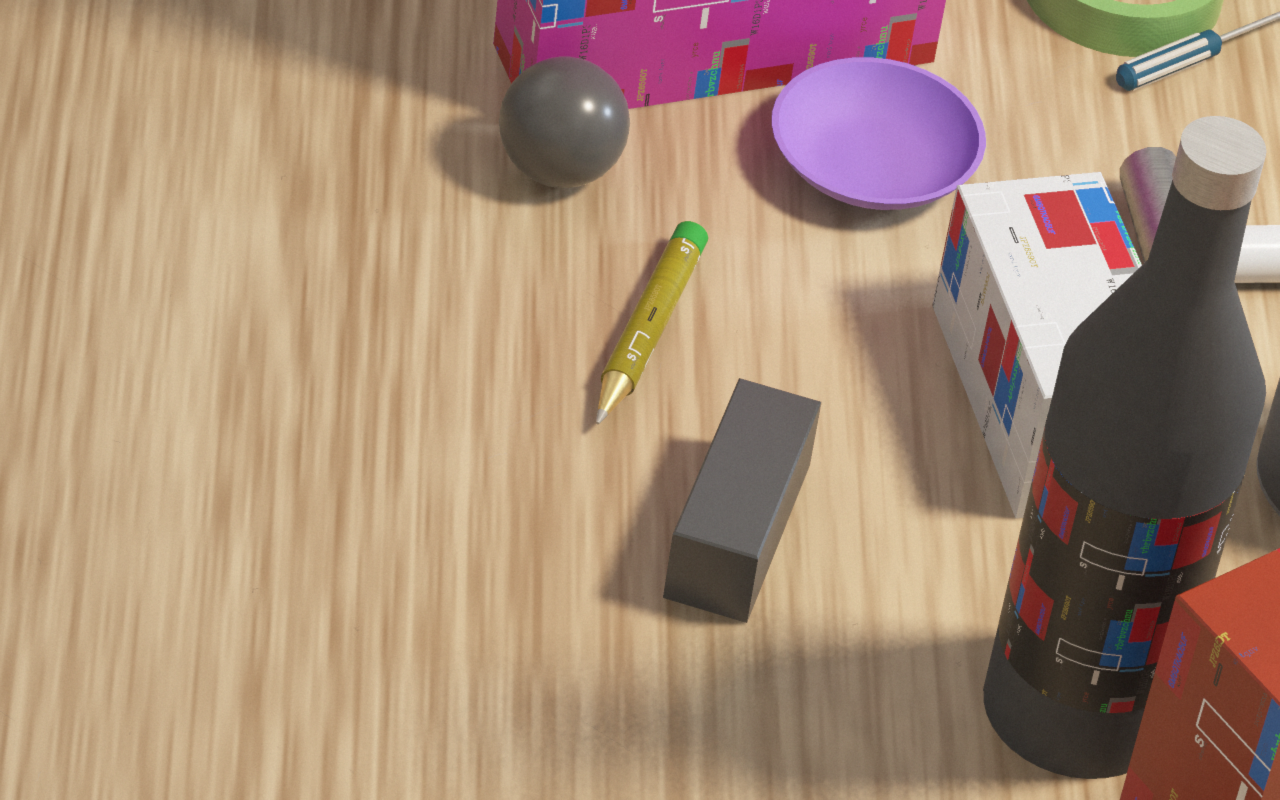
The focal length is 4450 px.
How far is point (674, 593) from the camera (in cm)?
177.5
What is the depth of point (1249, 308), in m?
1.931
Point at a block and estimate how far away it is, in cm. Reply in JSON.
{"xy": [741, 500], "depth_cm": 176.7}
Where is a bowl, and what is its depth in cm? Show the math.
Location: (878, 132)
Edge pixels: (774, 133), (984, 133)
Size in the image = 984 − 774 = 210 px
Physical size ≈ 9.3 cm
Depth = focal length × physical size ÷ size in the image = 4450 × 9.3 ÷ 210 = 197.1 cm
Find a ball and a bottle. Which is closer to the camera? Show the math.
Ball: pixel (564, 122), depth ≈ 190.0 cm
Bottle: pixel (1133, 474), depth ≈ 161.4 cm
Compare the depths: 161.4 < 190.0
Closer to the camera: bottle
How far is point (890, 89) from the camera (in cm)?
198.9
